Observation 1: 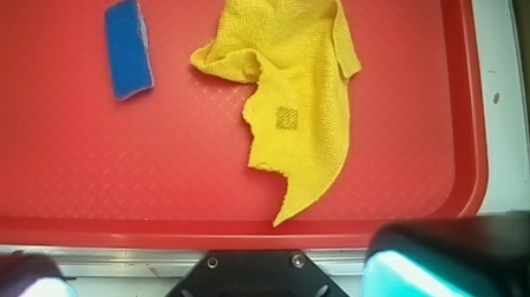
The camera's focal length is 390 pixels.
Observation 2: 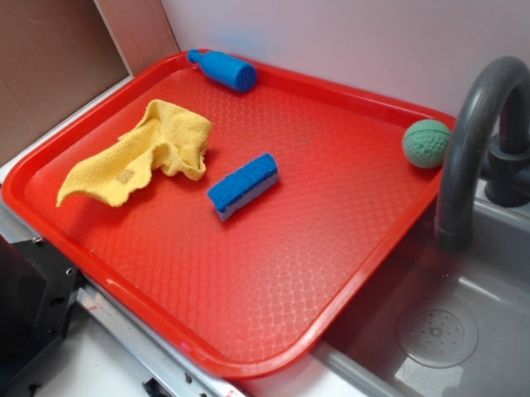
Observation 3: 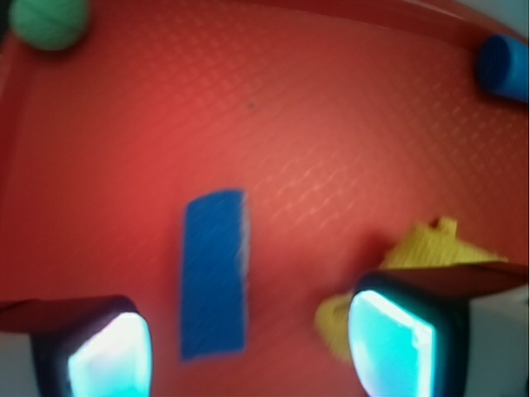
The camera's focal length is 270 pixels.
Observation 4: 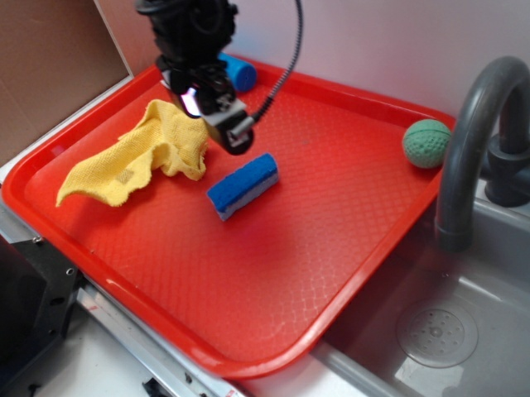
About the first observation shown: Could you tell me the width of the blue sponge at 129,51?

Approx. 2.9 cm.

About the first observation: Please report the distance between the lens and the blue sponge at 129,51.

Approx. 28.0 cm.

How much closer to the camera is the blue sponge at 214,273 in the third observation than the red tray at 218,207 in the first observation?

17.1 cm.

